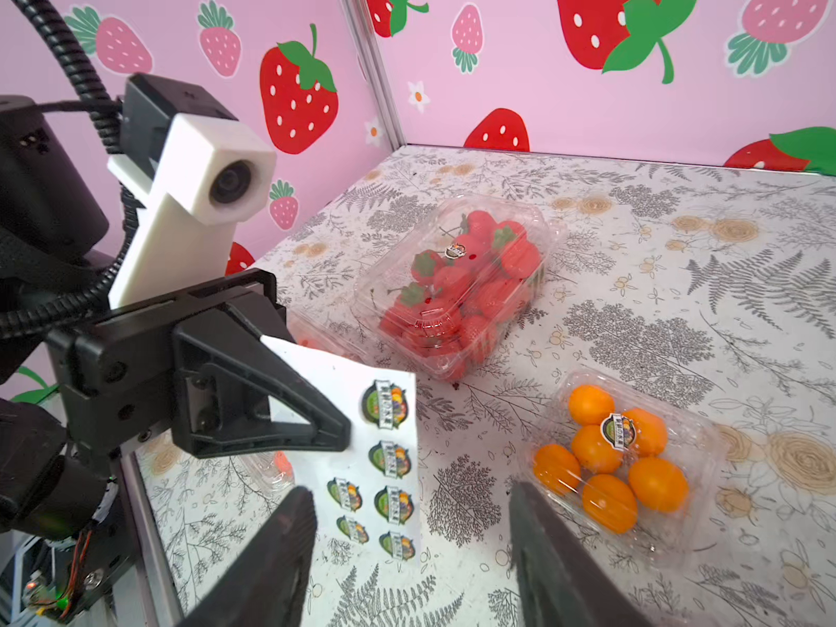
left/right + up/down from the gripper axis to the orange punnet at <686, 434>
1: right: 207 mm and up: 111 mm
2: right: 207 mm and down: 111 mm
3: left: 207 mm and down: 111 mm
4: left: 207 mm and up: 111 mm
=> 2
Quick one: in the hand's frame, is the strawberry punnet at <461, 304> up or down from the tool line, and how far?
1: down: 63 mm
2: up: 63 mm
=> 1
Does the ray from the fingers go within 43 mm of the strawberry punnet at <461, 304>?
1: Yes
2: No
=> 2
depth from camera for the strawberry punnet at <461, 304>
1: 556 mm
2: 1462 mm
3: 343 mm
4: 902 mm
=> 3
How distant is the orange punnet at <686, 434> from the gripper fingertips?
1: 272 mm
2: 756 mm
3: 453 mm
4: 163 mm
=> 1
